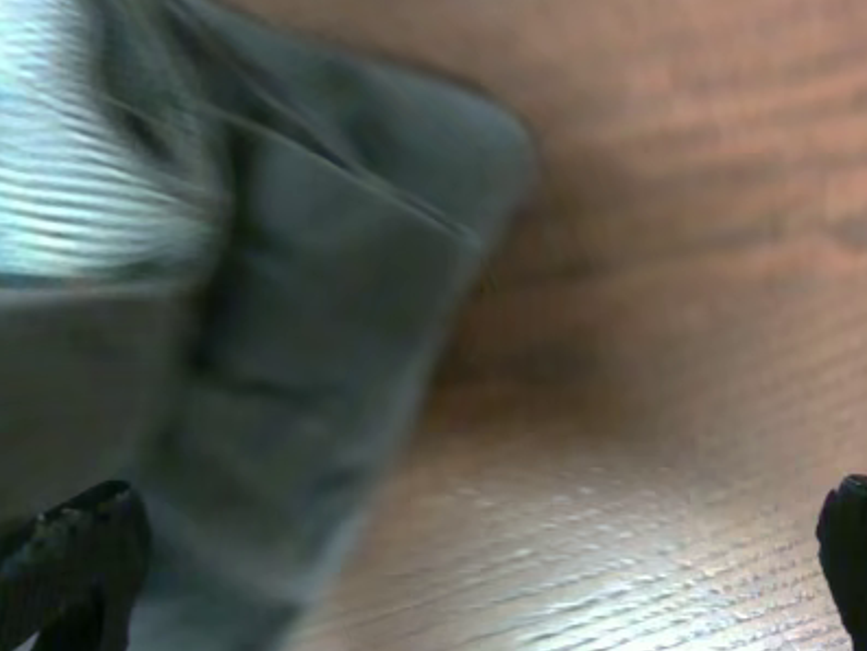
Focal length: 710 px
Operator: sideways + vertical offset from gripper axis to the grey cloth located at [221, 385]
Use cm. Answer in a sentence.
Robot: Go 6.0 cm left and 2.4 cm down.
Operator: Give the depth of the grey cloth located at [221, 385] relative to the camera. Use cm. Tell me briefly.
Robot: 16.3 cm or so.
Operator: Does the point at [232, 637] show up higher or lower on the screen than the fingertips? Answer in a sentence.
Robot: In the image, the point at [232, 637] appears lower than the fingertips.
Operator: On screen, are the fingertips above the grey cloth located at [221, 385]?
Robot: No.
